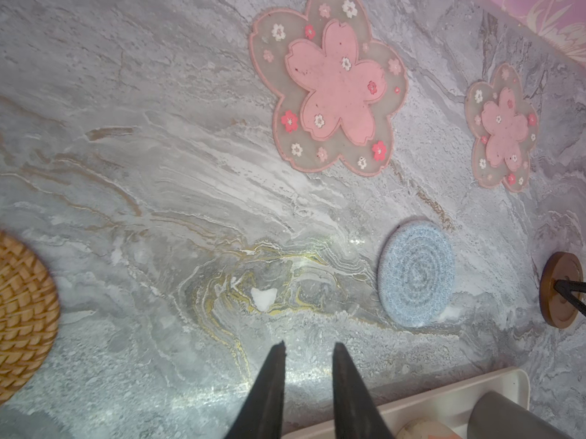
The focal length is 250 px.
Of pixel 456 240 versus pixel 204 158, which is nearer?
pixel 204 158

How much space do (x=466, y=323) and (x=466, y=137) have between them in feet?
0.693

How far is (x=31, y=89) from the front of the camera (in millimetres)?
147

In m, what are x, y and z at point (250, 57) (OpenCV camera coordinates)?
(-0.031, -0.115, 0.187)

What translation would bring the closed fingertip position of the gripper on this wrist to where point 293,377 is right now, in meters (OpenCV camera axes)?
(-0.004, 0.075, 0.116)

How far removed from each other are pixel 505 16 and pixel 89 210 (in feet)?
1.599

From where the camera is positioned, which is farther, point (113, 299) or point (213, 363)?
point (213, 363)

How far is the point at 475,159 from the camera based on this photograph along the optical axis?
0.281 m

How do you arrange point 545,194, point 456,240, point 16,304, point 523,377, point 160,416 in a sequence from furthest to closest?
point 545,194 > point 523,377 > point 456,240 > point 160,416 > point 16,304

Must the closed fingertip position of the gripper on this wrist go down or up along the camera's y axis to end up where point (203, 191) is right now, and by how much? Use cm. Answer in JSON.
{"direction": "up", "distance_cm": 6.8}

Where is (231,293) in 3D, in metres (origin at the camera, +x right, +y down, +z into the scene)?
(-0.045, 0.052, 0.190)

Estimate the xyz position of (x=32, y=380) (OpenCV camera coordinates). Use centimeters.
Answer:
(-14.9, 8.7, 15.4)

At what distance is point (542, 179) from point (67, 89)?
53.5cm

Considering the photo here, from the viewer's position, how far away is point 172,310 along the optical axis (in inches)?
6.94

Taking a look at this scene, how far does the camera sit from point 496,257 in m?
0.305

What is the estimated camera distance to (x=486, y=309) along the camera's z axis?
0.990ft

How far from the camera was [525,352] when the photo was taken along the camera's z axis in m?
0.338

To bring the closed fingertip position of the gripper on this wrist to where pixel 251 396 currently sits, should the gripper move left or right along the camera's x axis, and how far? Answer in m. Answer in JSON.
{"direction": "left", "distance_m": 0.017}

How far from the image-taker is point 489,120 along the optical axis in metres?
0.286

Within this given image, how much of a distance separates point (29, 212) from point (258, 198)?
0.130 m

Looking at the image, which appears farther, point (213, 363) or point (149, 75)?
point (213, 363)

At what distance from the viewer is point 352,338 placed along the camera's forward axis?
0.757ft

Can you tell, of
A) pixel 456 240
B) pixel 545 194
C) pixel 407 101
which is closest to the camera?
pixel 407 101

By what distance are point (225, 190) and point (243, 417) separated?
0.144m

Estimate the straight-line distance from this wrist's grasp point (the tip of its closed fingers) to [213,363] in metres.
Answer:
0.122

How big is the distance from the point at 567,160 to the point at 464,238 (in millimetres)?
269

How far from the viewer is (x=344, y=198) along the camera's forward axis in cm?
22.1
